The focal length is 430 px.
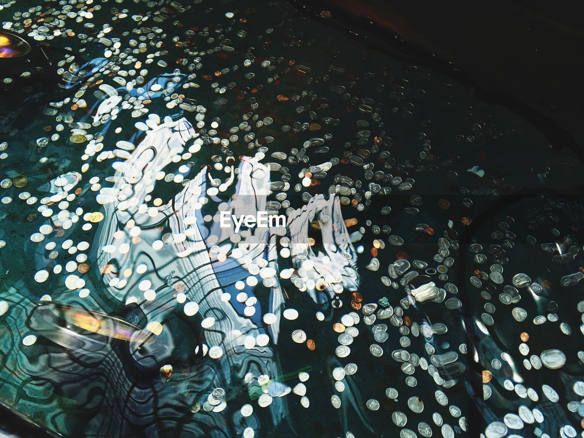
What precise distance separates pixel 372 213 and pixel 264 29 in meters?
0.48

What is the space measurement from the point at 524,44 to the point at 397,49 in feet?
0.74

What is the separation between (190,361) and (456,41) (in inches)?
26.7

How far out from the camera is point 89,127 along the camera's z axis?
80cm

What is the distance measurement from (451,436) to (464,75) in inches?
23.1

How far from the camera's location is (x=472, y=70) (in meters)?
0.75

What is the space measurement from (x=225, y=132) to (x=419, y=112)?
1.15 ft

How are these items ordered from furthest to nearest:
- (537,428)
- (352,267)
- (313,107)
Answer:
(313,107) → (352,267) → (537,428)

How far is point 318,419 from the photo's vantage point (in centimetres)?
54

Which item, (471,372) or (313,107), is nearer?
(471,372)

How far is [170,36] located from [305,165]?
448 mm

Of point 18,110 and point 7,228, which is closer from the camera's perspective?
point 7,228

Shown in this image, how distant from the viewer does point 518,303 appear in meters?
0.60

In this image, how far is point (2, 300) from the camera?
0.64 meters

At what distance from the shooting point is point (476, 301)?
0.61 m

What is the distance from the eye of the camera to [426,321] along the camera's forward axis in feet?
1.95

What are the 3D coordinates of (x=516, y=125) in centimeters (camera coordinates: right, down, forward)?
(38, -16, 73)

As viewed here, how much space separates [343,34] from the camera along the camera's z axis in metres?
0.86

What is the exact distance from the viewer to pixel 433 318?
60cm

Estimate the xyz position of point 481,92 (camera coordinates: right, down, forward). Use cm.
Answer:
(33, -22, 75)

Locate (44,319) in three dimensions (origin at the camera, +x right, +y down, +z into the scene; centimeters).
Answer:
(-36, 15, 62)

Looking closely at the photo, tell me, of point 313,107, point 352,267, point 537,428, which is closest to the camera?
point 537,428
